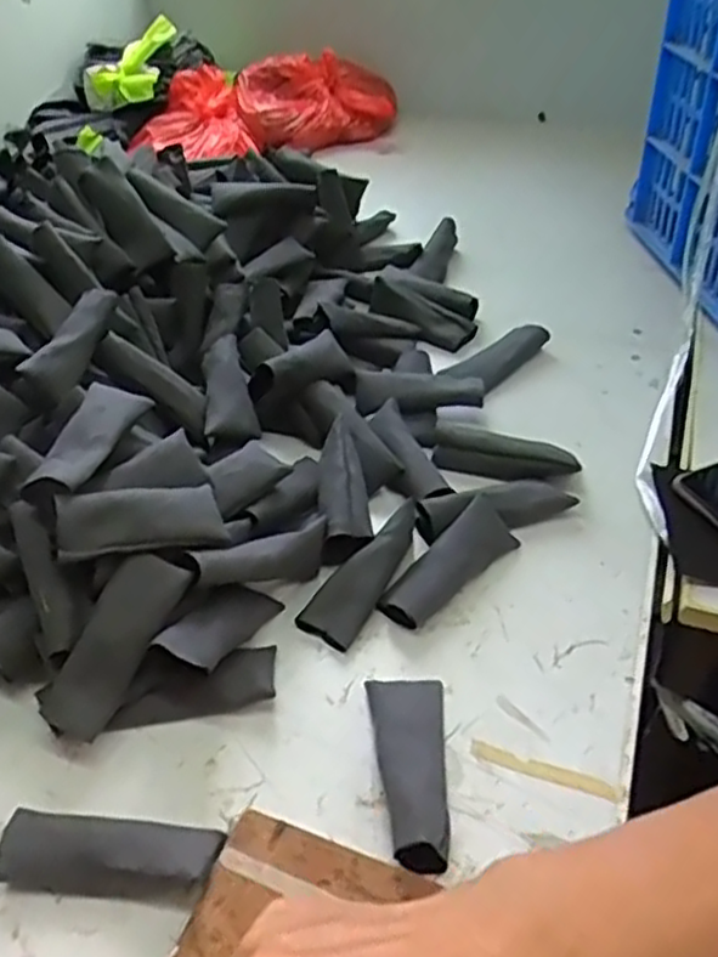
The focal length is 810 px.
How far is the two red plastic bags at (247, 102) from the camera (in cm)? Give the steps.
Endpoints: (134, 136), (397, 107)
Real span ~ 36.4 cm
Span in pixels = sqrt((397 - 134)**2 + (136 - 107)**2) = 265 px
Depth = focal length * real span / span in pixels = 810 * 36.4 / 265 = 111.3 cm
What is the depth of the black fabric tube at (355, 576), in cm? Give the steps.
Endpoints: (414, 501), (308, 633)
Real span ~ 10.9 cm
Span in pixels = sqrt((414 - 308)**2 + (633 - 501)**2) = 169 px
Depth = focal length * real span / span in pixels = 810 * 10.9 / 169 = 52.2 cm
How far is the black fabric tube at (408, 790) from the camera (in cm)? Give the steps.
Endpoints: (407, 681), (418, 874)
Real span ~ 10.1 cm
Span in pixels = sqrt((418 - 407)**2 + (874 - 681)**2) = 193 px
Depth = focal length * real span / span in pixels = 810 * 10.1 / 193 = 42.4 cm
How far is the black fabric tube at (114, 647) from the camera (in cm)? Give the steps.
Endpoints: (167, 561), (60, 733)
Real span ~ 11.7 cm
Span in pixels = sqrt((167 - 60)**2 + (733 - 561)**2) = 203 px
Depth = focal length * real span / span in pixels = 810 * 11.7 / 203 = 46.7 cm
